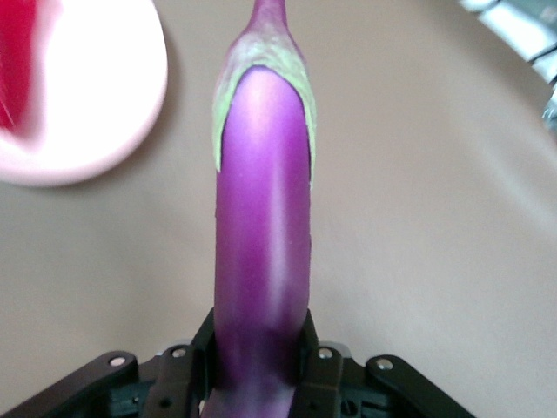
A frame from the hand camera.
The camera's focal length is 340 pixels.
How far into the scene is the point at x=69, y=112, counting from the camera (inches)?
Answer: It's roughly 11.0in from the lens.
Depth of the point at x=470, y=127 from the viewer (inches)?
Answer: Roughly 13.5in.
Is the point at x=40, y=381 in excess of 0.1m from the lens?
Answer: yes
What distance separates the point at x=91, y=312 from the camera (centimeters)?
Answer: Roughly 29.0cm.
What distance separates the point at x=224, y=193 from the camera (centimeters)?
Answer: Estimated at 10.9cm.
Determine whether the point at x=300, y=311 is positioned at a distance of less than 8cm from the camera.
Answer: no
